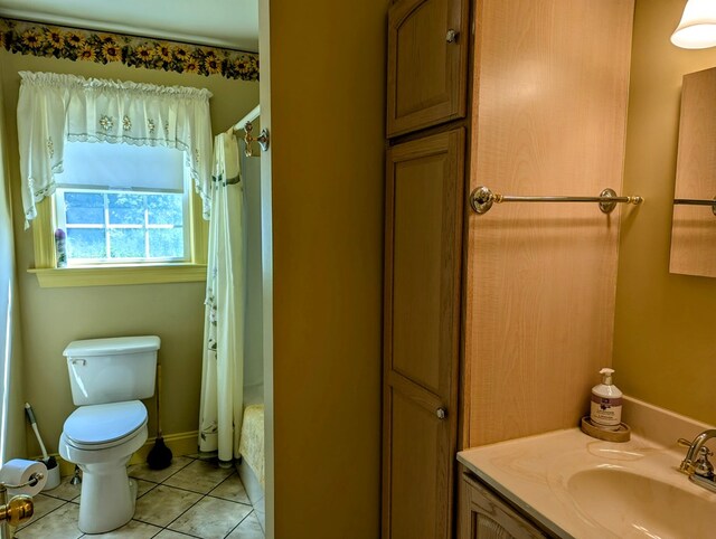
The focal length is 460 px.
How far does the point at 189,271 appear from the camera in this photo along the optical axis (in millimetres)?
2904

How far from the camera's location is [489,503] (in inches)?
42.4

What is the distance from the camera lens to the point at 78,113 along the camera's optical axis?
2.54 m

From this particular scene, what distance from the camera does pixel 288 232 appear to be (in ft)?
4.52

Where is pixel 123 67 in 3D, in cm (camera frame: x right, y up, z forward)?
(-134, 116, 266)

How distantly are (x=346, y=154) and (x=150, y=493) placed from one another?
2.21 meters

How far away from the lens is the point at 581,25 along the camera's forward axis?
122 cm

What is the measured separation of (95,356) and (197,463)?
0.91 m

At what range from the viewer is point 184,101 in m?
2.74

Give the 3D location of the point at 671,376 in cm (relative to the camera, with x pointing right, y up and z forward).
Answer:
(82, -28, 122)

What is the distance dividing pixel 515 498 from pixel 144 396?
233 cm

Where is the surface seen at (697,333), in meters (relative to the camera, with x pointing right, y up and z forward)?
(0.85, -0.16, 1.16)

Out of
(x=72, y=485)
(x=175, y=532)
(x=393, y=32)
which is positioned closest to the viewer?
(x=393, y=32)

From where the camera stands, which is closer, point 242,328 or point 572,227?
point 572,227

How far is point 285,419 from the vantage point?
4.64 feet

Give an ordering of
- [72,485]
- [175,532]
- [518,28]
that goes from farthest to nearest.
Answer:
[72,485]
[175,532]
[518,28]

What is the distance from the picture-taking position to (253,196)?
2742 millimetres

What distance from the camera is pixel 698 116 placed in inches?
44.5

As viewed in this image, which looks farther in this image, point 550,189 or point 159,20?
point 159,20

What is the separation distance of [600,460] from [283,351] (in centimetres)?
89

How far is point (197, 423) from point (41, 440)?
845 mm

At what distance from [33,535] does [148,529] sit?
514 mm

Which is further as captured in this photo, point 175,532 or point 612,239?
point 175,532
